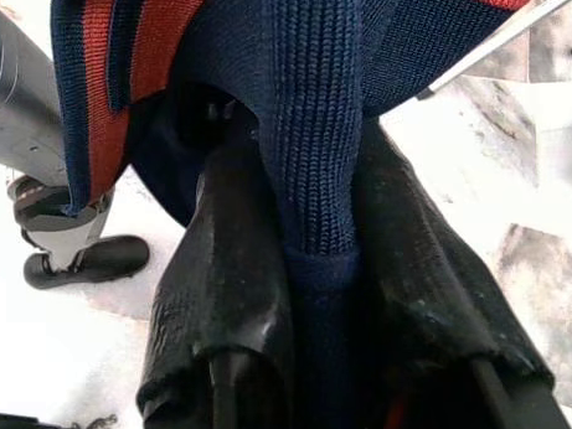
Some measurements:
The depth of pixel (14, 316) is 68 centimeters.
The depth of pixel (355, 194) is 7 centimeters.
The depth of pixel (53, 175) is 37 centimeters.
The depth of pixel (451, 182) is 93 centimeters.
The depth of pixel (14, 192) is 41 centimeters.
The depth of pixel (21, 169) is 34 centimeters.
